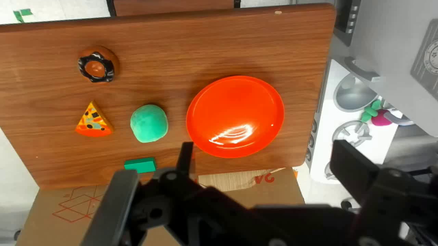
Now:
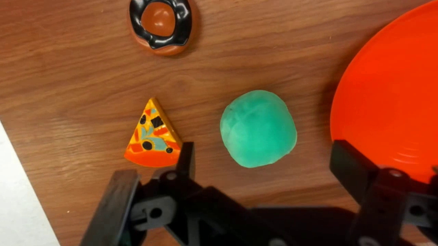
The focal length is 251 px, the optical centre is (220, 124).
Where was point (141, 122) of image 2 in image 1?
[85, 114]
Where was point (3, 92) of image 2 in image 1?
out of view
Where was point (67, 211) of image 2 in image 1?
[36, 156]
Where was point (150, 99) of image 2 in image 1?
[91, 102]
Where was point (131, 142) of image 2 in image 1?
[79, 124]
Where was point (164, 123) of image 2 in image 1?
[99, 115]
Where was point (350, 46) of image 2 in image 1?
[199, 86]
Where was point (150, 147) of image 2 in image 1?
[91, 127]
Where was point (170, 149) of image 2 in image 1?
[103, 128]
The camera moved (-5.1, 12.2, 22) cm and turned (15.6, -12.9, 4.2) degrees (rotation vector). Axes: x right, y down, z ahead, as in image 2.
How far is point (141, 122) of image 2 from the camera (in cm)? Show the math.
Same point in image 1: (85, 114)
Lens distortion: small
With the camera's turn undone = (85, 114) rotated by (-15.6, 12.9, -4.2) degrees = (150, 189)
Parallax in y = 189 - 122 = 67 px
Pixels from centre = 189 - 124 = 65 px
Depth = (focal length × move down - pixels from centre × move ahead) / parallax = (251 × 12.2 - 65 × 22) / 67 = (3062.2 - 1430) / 67 = 1632.2 / 67 = 24.4 cm
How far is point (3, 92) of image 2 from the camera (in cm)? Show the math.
Same point in image 1: out of view, so can't triangulate
Estimated depth ≈ 25.9 cm
